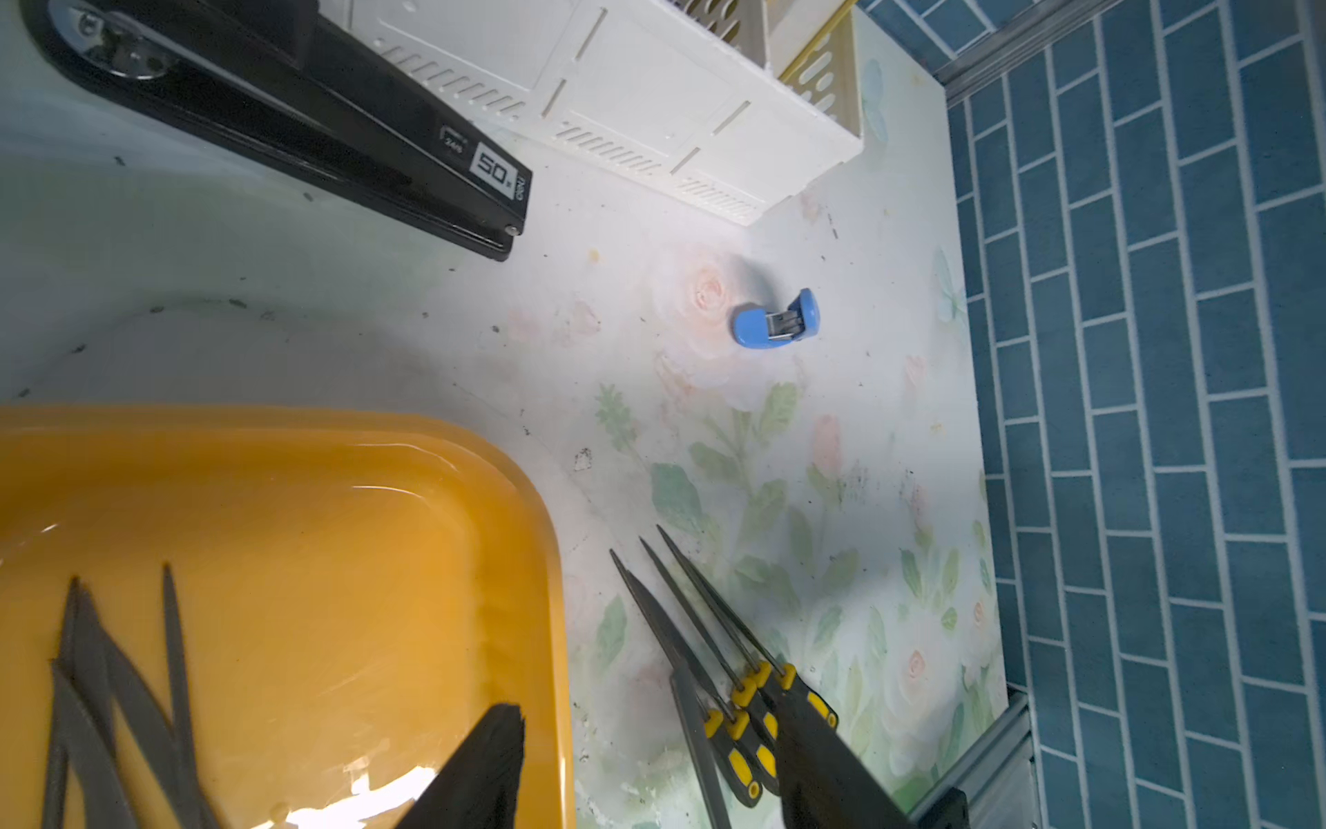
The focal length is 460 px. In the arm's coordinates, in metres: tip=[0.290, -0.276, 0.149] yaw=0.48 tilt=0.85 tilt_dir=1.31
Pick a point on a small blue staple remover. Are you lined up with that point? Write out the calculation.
Small blue staple remover: pixel (777, 324)
Going straight down, the gripper lands at: (460, 600)
Error right in the picture ≈ 0.202 m
Error up in the picture ≈ 0.154 m
Picture right, in the arm's axes = (cos(yaw), sin(yaw)) = (cos(0.48), sin(0.48)) = (0.887, 0.462)
Picture up, in the arm's axes = (-sin(yaw), cos(yaw)) = (-0.462, 0.887)
Move = error right * picture right + error up * picture up = 0.202 * (0.887, 0.462) + 0.154 * (-0.462, 0.887) = (0.108, 0.230) m
Target = tip + move = (0.290, -0.276) + (0.108, 0.230) = (0.398, -0.046) m
Length of the move = sqrt(0.108^2 + 0.230^2) = 0.254 m
Lined up (within 0.02 m)? 0.254 >= 0.02, so no
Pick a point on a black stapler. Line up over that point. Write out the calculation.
Black stapler: pixel (324, 123)
Going straight down, the gripper lands at: (460, 600)
Error right in the picture ≈ -0.060 m
Error up in the picture ≈ 0.159 m
Picture right, in the arm's axes = (cos(yaw), sin(yaw)) = (cos(0.48), sin(0.48)) = (0.887, 0.462)
Picture up, in the arm's axes = (-sin(yaw), cos(yaw)) = (-0.462, 0.887)
Move = error right * picture right + error up * picture up = -0.060 * (0.887, 0.462) + 0.159 * (-0.462, 0.887) = (-0.127, 0.113) m
Target = tip + move = (0.290, -0.276) + (-0.127, 0.113) = (0.163, -0.163) m
Length of the move = sqrt((-0.127)^2 + 0.113^2) = 0.170 m
Lined up to begin with (within 0.02 m)? 0.170 >= 0.02, so no
